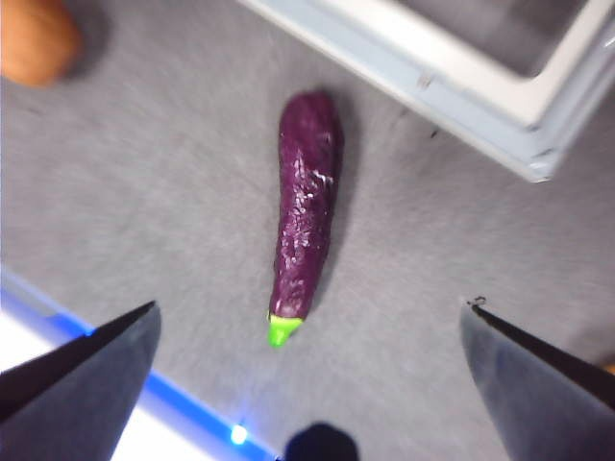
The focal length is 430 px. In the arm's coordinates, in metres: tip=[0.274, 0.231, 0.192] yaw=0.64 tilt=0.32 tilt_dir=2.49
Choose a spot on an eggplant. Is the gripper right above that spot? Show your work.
Eggplant: at (310, 146)
Where the gripper would land: (337, 256)
Gap right in the picture: about -0.017 m
Gap up in the picture: about 0.071 m
Picture right, in the arm's axes = (cos(yaw), sin(yaw)) = (cos(0.64), sin(0.64)) = (0.802, 0.597)
Picture up, in the arm's axes = (-sin(yaw), cos(yaw)) = (-0.597, 0.802)
Move = gap right * picture right + gap up * picture up = -0.017 * (0.802, 0.597) + 0.071 * (-0.597, 0.802) = (-0.056, 0.047) m
Target = tip + move = (0.274, 0.231) + (-0.056, 0.047) = (0.218, 0.278) m
Length of the move = sqrt((-0.056)^2 + 0.047^2) = 0.073 m
Lined up (within 0.02 m)? 0.073 >= 0.02, so no
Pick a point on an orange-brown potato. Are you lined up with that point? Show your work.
Orange-brown potato: at (41, 37)
Where the gripper would land: (337, 256)
Gap right in the picture: about -0.180 m
Gap up in the picture: about 0.134 m
Picture right, in the arm's axes = (cos(yaw), sin(yaw)) = (cos(0.64), sin(0.64)) = (0.802, 0.597)
Picture up, in the arm's axes = (-sin(yaw), cos(yaw)) = (-0.597, 0.802)
Move = gap right * picture right + gap up * picture up = -0.180 * (0.802, 0.597) + 0.134 * (-0.597, 0.802) = (-0.224, 0.000) m
Target = tip + move = (0.274, 0.231) + (-0.224, 0.000) = (0.050, 0.231) m
Length of the move = sqrt((-0.224)^2 + 0.000^2) = 0.224 m
Lined up (within 0.02 m)? 0.224 >= 0.02, so no
